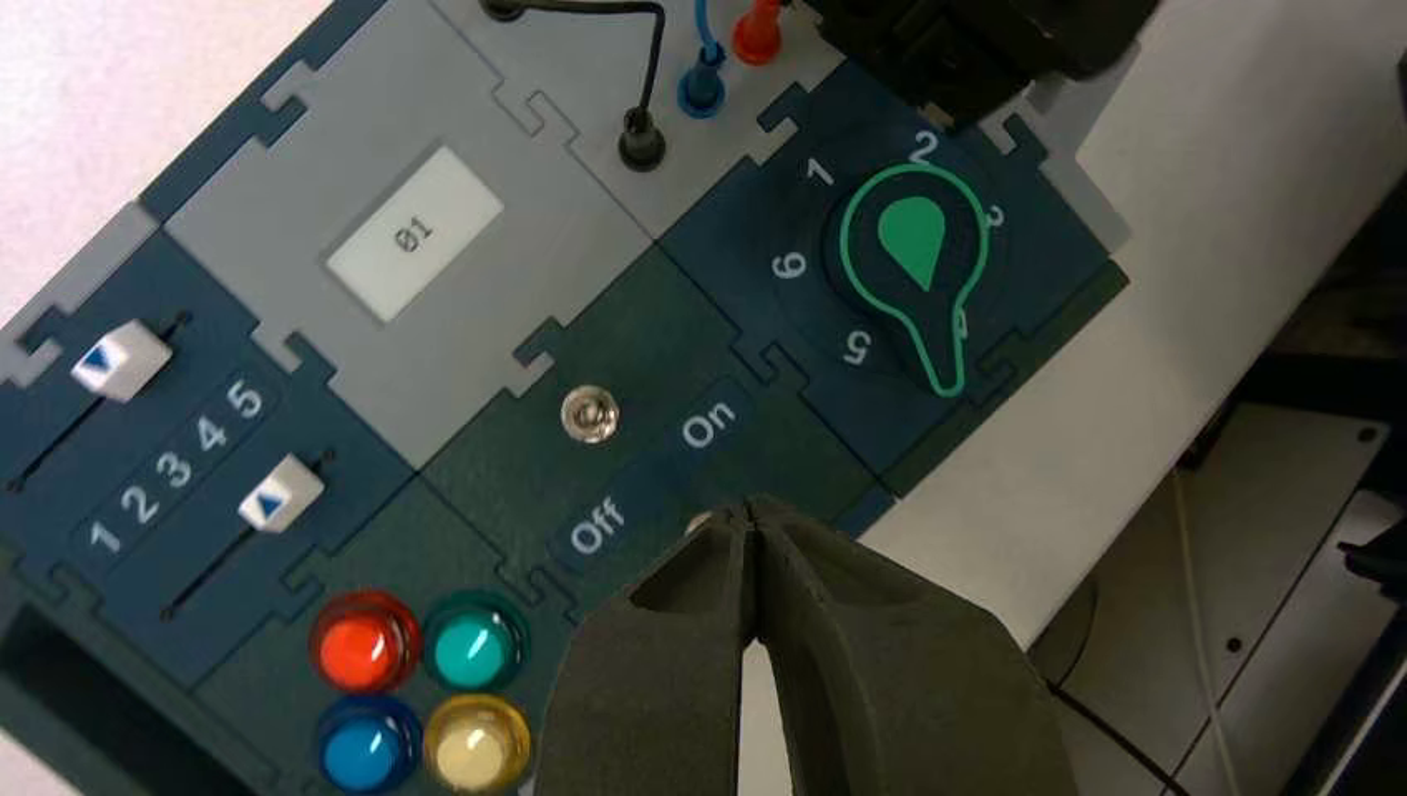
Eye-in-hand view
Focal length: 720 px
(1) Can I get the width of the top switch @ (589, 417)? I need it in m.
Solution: ~0.017 metres.
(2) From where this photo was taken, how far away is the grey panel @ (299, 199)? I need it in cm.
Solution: ~20.5 centimetres.
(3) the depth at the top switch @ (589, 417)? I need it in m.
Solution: ~0.217 metres.
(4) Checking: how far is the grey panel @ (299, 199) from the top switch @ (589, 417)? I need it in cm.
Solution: ~10.4 centimetres.
